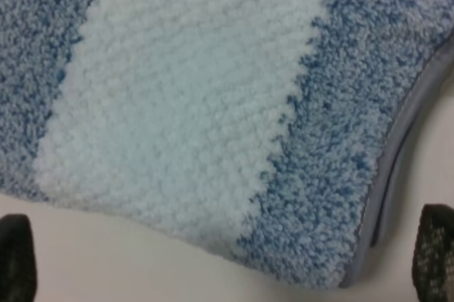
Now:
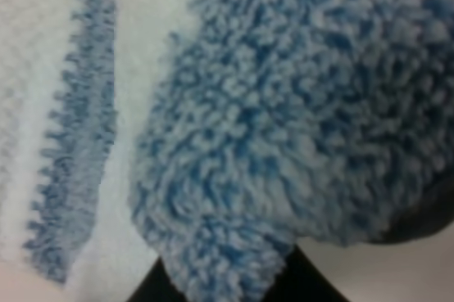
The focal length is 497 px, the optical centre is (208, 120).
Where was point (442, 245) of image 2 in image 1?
out of view
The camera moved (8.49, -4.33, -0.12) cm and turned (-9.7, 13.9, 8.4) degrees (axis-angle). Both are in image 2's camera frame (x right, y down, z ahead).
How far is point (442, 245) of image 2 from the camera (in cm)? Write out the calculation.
Match in image 1: out of view, so can't triangulate
Estimated depth ≈ 28.4 cm
